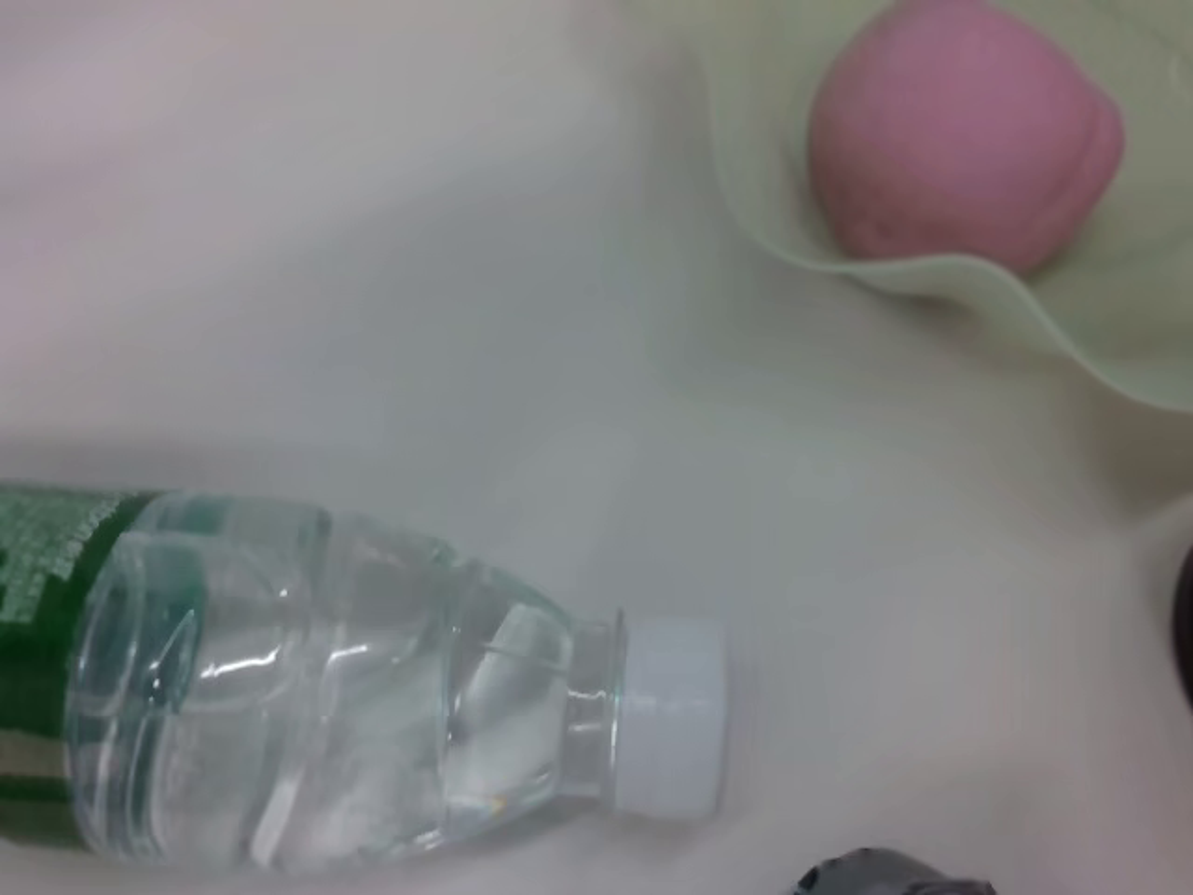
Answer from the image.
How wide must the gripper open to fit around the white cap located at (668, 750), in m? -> About 0.017 m.
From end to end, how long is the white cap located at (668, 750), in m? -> About 0.032 m.
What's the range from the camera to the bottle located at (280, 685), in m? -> About 0.175 m.
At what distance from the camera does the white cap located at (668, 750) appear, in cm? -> About 18.3 cm.
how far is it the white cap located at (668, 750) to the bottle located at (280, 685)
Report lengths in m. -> About 0.062 m.
